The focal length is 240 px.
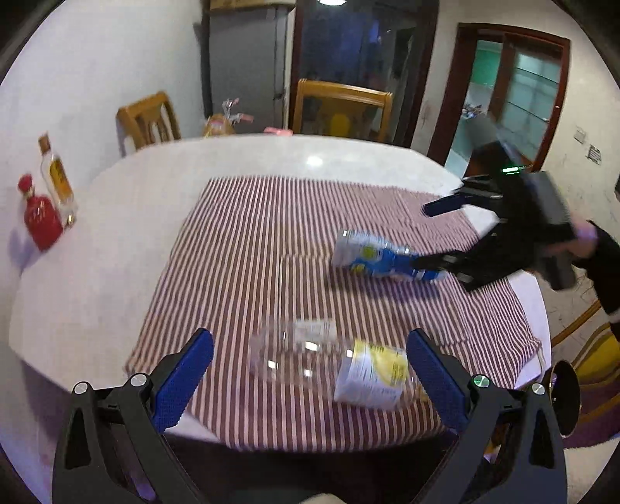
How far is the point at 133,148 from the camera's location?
757 mm

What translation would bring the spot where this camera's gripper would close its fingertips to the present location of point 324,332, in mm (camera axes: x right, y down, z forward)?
(19, 47, 137)

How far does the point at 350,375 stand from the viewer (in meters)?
0.18

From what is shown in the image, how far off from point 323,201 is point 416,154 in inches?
21.35

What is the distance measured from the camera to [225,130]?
2.960ft

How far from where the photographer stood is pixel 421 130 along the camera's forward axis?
7.769 feet

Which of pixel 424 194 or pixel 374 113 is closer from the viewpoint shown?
pixel 424 194

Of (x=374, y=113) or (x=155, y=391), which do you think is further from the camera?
(x=374, y=113)

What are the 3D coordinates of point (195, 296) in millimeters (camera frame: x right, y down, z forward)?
(-149, 45, 288)

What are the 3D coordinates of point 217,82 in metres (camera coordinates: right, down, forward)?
(-0.692, -1.368, 1.346)

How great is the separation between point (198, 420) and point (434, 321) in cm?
31.0

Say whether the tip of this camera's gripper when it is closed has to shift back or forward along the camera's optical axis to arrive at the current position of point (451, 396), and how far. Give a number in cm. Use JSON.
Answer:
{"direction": "back", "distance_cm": 6.3}

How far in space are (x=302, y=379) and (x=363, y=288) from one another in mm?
147

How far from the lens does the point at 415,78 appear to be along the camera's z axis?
1932 mm

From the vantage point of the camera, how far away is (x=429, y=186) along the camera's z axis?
0.57 meters

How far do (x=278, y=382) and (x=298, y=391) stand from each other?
0.89 inches

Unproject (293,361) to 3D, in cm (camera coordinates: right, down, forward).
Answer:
(-1.6, 10.8, 24.2)

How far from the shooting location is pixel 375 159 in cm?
64.3

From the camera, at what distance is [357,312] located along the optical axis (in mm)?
290

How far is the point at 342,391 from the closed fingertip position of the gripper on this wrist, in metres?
0.10

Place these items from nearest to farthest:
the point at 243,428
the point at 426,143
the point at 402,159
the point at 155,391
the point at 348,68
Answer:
the point at 155,391, the point at 243,428, the point at 402,159, the point at 348,68, the point at 426,143

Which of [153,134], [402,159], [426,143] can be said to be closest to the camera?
[402,159]

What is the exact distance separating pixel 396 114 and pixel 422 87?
1.786 feet

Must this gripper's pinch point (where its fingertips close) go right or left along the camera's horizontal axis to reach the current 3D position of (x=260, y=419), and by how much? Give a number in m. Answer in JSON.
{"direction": "left", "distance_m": 0.047}

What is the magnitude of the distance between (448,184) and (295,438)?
72.4cm

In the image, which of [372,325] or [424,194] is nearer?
[372,325]

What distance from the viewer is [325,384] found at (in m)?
0.23
